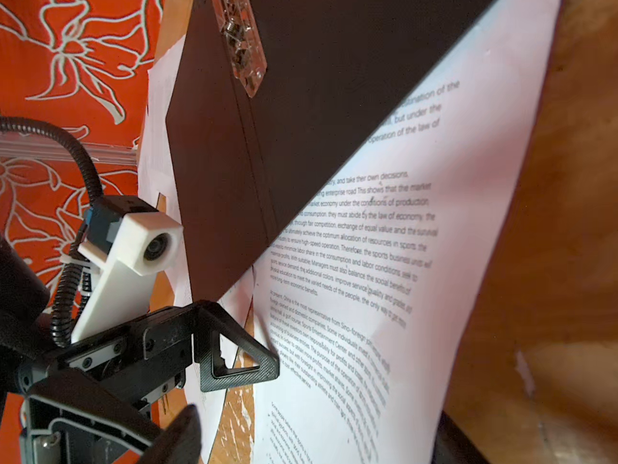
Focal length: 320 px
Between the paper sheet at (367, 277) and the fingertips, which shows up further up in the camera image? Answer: The paper sheet at (367, 277).
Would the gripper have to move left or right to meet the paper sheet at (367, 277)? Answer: right
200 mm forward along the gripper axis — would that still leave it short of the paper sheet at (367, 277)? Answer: No.
